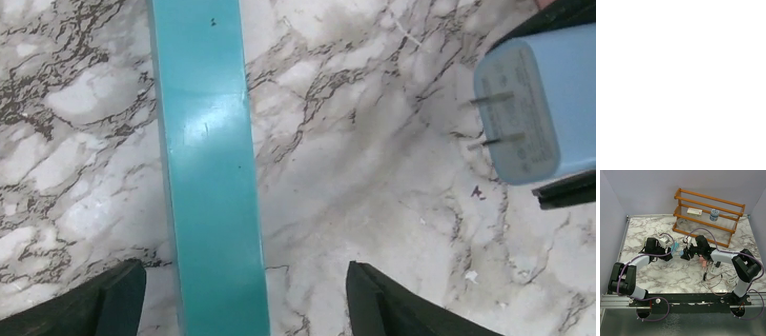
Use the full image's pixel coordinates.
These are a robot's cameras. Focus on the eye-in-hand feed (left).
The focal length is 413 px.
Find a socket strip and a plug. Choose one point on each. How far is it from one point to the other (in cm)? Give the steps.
Socket strip: pixel (208, 153), depth ≈ 14.4 cm
Plug: pixel (517, 116), depth ≈ 12.0 cm
Offset across the image ≈ 9.4 cm
Depth offset = 14.4 - 12.0 = 2.4 cm
Straight-line distance = sqrt(offset across the image^2 + depth offset^2) = sqrt(9.4^2 + 2.4^2) = 9.7 cm
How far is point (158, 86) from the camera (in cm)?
14.7
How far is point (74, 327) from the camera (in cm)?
9.3
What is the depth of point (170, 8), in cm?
14.1
